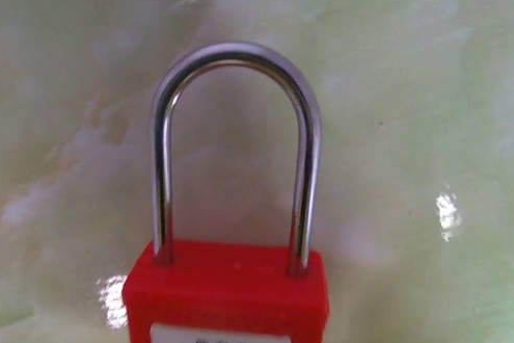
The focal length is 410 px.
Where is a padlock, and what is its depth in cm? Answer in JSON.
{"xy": [227, 320], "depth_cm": 7.5}
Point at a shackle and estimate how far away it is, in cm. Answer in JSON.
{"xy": [255, 56], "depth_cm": 6.9}
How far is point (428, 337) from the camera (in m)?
0.097
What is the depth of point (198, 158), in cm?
8.3
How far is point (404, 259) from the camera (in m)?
0.088
